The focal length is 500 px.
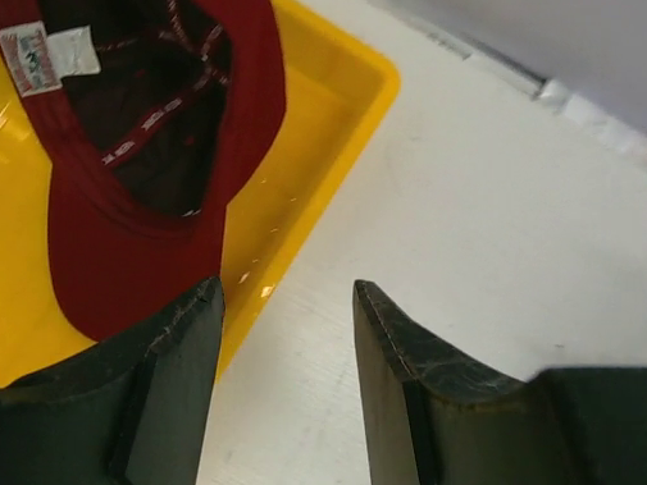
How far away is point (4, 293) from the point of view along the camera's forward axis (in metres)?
0.34

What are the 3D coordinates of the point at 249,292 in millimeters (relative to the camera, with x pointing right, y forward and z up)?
(-47, 313, -31)

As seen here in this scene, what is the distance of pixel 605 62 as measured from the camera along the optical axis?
392 millimetres

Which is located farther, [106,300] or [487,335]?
[487,335]

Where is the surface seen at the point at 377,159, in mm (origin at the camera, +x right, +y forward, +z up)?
(41, 390, 64)

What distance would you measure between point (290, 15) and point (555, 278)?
280mm

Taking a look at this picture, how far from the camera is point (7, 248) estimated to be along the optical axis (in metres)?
0.34

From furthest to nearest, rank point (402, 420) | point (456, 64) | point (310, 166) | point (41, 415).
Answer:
point (456, 64) > point (310, 166) > point (402, 420) > point (41, 415)

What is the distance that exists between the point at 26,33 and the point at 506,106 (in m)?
0.35

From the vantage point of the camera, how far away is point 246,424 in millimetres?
353

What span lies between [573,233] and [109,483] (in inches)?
16.14

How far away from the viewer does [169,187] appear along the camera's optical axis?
0.36 metres

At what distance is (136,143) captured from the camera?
0.36 m

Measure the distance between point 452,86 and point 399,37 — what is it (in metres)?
0.06

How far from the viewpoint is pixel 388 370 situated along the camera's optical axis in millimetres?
89

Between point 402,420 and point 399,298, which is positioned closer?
point 402,420

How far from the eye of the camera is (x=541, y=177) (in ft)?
1.34

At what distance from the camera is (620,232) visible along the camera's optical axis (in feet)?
1.36

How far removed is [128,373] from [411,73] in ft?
1.23

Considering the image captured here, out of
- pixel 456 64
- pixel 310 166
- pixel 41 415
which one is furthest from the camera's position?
pixel 456 64

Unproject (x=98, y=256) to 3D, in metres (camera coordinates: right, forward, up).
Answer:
(-0.156, 0.342, -0.010)

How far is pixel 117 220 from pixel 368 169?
7.40 inches

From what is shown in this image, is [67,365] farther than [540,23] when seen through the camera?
No
